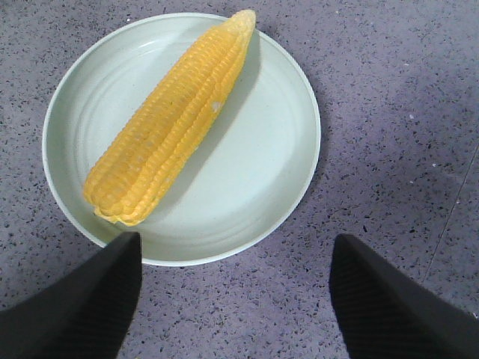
Question: Which side of centre would the golden cob at (127, 183) appear on in a copy of this photo wrongly mirrored left-to-right once, left or right? Format: JSON
Answer: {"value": "right"}

Question: Relative to the gripper in the camera image, which side does the golden cob at (127, 183) leave unoccupied, left or right? Format: JSON
Answer: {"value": "right"}

